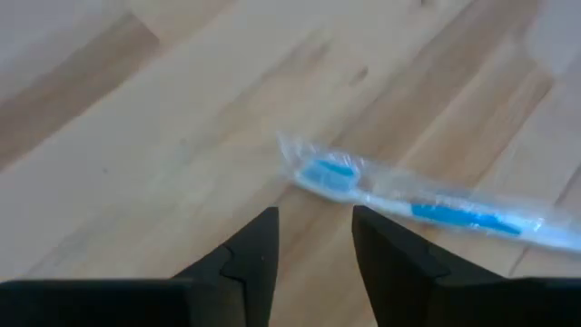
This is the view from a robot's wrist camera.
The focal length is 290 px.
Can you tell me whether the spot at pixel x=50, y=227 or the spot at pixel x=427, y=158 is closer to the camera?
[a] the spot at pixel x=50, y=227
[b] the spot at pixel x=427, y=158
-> [a] the spot at pixel x=50, y=227
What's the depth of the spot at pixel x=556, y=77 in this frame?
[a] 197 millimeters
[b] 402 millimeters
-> [a] 197 millimeters
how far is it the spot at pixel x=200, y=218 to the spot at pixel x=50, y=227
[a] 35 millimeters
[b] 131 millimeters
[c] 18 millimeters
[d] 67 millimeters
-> [d] 67 millimeters
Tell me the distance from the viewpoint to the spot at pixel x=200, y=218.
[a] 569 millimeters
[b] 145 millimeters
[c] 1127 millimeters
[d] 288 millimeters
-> [b] 145 millimeters
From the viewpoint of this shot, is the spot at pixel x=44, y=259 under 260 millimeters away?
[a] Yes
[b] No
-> [a] Yes
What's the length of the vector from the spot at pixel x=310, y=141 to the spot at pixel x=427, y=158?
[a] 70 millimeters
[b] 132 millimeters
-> [a] 70 millimeters
